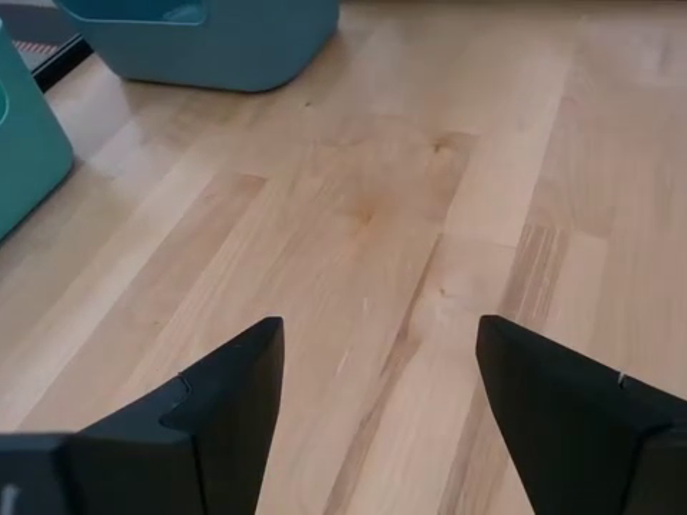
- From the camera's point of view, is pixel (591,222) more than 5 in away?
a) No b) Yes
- b
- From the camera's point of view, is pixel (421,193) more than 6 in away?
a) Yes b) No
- a
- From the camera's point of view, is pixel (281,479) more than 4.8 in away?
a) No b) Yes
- b
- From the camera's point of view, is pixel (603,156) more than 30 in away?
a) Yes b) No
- b
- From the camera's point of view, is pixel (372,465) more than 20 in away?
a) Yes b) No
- b
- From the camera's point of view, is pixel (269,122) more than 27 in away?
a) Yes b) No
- b
